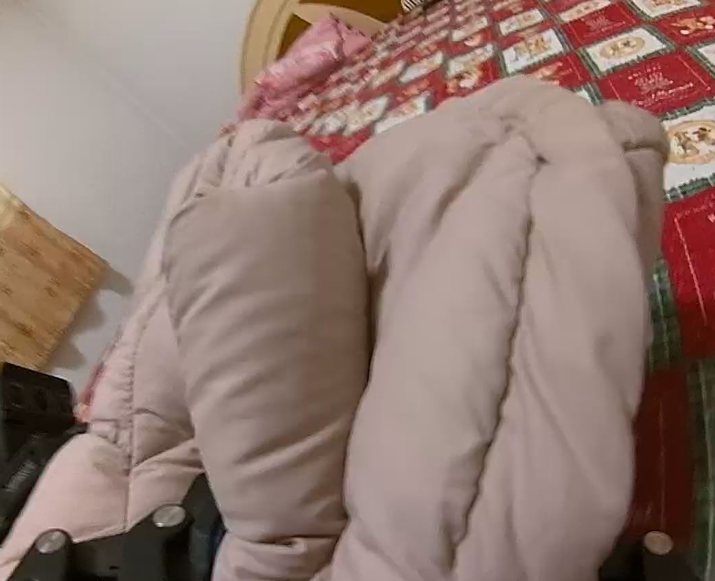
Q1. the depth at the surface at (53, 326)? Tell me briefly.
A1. Around 1.42 m.

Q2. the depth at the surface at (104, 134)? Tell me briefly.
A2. Around 1.80 m.

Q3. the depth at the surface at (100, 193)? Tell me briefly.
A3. Around 1.74 m.

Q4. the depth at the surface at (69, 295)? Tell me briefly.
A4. Around 1.51 m.

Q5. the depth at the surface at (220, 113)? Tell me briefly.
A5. Around 2.02 m.

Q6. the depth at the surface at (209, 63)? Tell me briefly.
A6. Around 1.80 m.

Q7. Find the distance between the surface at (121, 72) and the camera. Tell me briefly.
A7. Close to 1.85 m.

